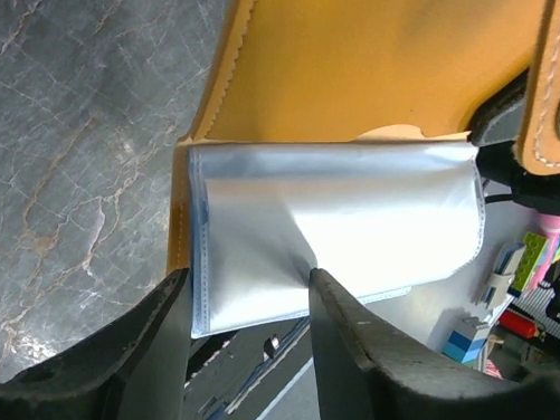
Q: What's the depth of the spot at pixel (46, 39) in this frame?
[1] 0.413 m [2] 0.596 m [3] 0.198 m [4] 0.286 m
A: [3]
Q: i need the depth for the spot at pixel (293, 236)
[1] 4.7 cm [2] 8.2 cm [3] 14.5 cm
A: [3]
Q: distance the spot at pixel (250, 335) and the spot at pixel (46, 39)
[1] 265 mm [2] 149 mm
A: [1]
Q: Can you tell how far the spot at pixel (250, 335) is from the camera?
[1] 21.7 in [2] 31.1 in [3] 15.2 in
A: [3]
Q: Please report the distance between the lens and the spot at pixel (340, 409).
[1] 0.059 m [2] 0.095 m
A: [2]
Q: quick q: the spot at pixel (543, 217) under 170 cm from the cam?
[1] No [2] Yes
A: [2]
